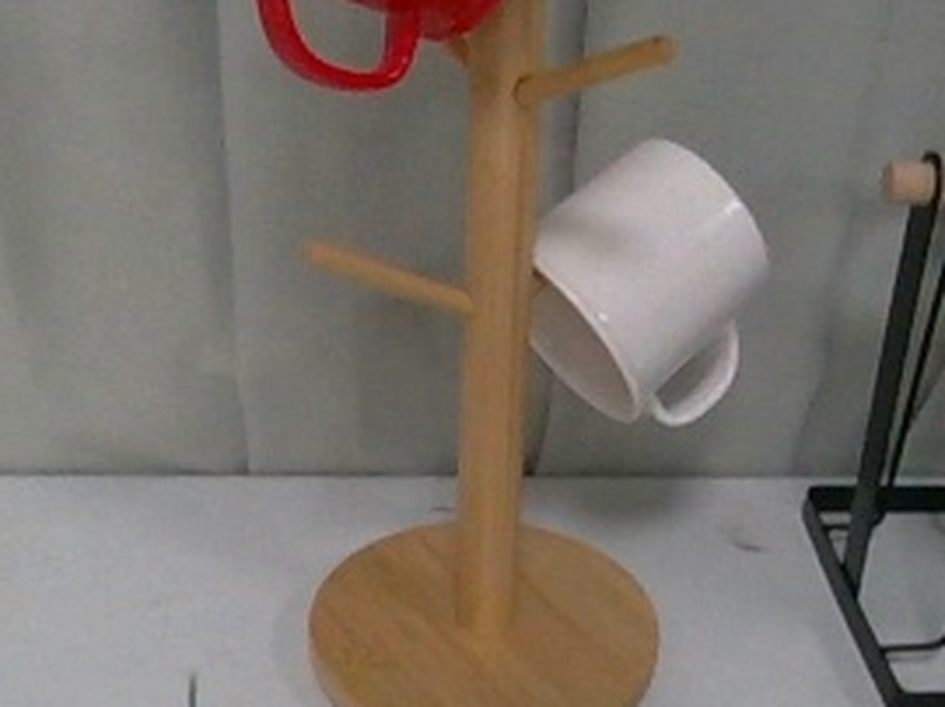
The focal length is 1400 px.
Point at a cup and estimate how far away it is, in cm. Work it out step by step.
Position in the image: (656, 250)
Edge pixels: (560, 378), (739, 200)
Apparent size = sqrt((739 - 560)**2 + (378 - 200)**2) = 252 px
Actual size ~ 8.6 cm
Distance = focal length * actual size / apparent size = 1400 * 8.6 / 252 = 47.8 cm
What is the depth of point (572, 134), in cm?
49.3
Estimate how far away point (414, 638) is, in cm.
49.8
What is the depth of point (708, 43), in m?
0.47
